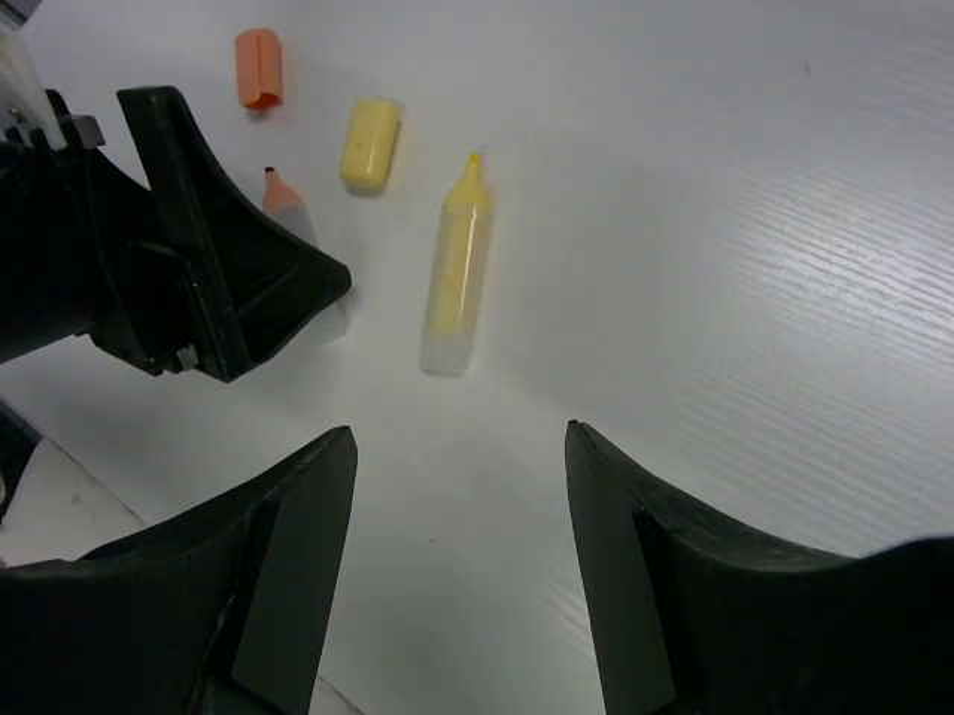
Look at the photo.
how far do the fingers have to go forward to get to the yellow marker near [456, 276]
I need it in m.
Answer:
0.120
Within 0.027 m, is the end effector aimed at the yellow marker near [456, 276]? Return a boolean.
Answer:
false
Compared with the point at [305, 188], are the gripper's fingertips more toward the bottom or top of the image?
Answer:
bottom
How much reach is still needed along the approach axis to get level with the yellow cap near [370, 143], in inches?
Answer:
7.1
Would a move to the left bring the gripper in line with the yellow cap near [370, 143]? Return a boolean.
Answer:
true
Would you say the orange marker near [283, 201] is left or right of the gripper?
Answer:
left
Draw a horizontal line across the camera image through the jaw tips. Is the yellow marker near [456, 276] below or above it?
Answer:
above
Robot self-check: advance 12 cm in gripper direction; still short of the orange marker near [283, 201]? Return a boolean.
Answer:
true
